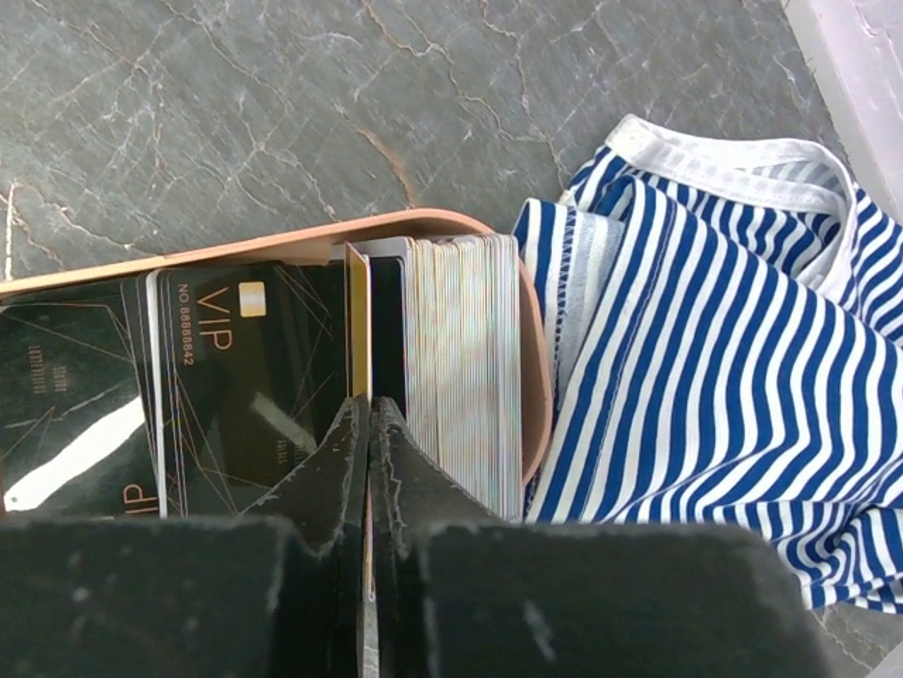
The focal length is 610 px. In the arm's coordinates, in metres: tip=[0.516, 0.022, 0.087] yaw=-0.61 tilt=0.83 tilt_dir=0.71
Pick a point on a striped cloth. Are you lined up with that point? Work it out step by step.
Striped cloth: pixel (759, 318)
Going straight down, the gripper lands at: (327, 378)
Error right in the picture ~ 0.156 m
Error up in the picture ~ 0.020 m
Picture right, in the arm's axes = (cos(yaw), sin(yaw)) = (cos(-0.61), sin(-0.61)) = (0.820, -0.573)
Picture up, in the arm's axes = (-sin(yaw), cos(yaw)) = (0.573, 0.820)
Move = error right * picture right + error up * picture up = 0.156 * (0.820, -0.573) + 0.020 * (0.573, 0.820) = (0.139, -0.073) m
New position = tip + move = (0.516, 0.022) + (0.139, -0.073) = (0.655, -0.051) m
Length of the move = sqrt(0.139**2 + (-0.073)**2) = 0.157 m
Lined up (within 0.02 m)? 0.157 >= 0.02, so no
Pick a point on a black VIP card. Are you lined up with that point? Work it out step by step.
Black VIP card: pixel (48, 338)
Going straight down, the gripper lands at: (327, 378)
Error right in the picture ~ -0.084 m
Error up in the picture ~ 0.014 m
Picture right, in the arm's axes = (cos(yaw), sin(yaw)) = (cos(-0.61), sin(-0.61)) = (0.820, -0.573)
Picture up, in the arm's axes = (-sin(yaw), cos(yaw)) = (0.573, 0.820)
Move = error right * picture right + error up * picture up = -0.084 * (0.820, -0.573) + 0.014 * (0.573, 0.820) = (-0.061, 0.060) m
New position = tip + move = (0.516, 0.022) + (-0.061, 0.060) = (0.455, 0.082) m
Length of the move = sqrt((-0.061)**2 + 0.060**2) = 0.086 m
Lined up (within 0.02 m)? 0.086 >= 0.02, so no
